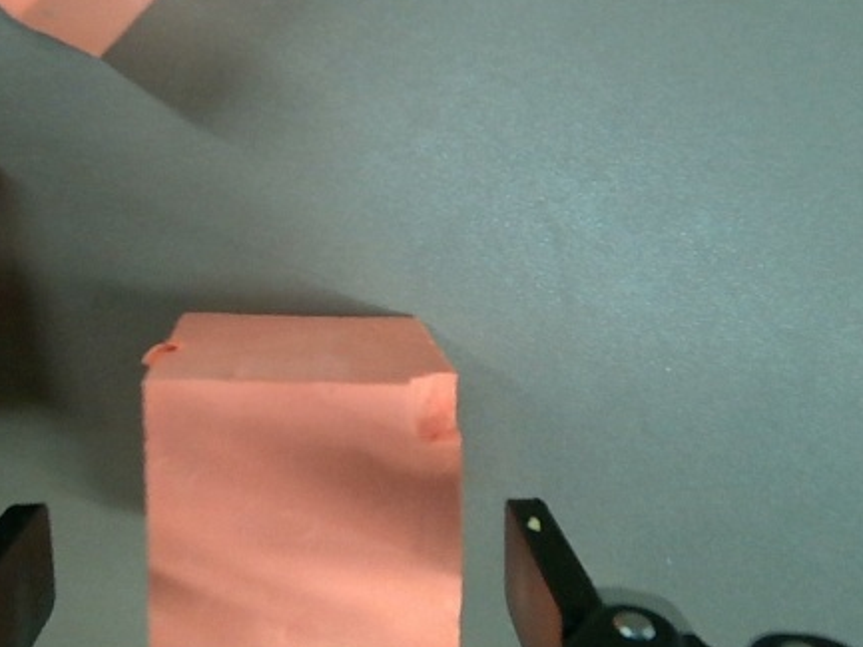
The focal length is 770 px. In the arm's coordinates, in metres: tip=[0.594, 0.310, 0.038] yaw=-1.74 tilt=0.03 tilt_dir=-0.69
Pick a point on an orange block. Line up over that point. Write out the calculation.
Orange block: at (301, 492)
Going straight down, the gripper lands at: (278, 510)
Gap right in the image ≈ 0.005 m
Gap up in the image ≈ 0.010 m
Image right, in the arm's axes = (cos(yaw), sin(yaw)) = (cos(-1.74), sin(-1.74)) = (-0.168, -0.986)
Image up, in the arm's axes = (-sin(yaw), cos(yaw)) = (0.986, -0.168)
Move = gap right * image right + gap up * image up = 0.005 * (-0.168, -0.986) + 0.010 * (0.986, -0.168) = (0.009, -0.007) m
Target = tip + move = (0.594, 0.310) + (0.009, -0.007) = (0.603, 0.303) m
Distance to move = sqrt(0.009^2 + (-0.007)^2) = 0.011 m
Lined up to begin with (within 0.02 m)? 0.011 < 0.02, so yes
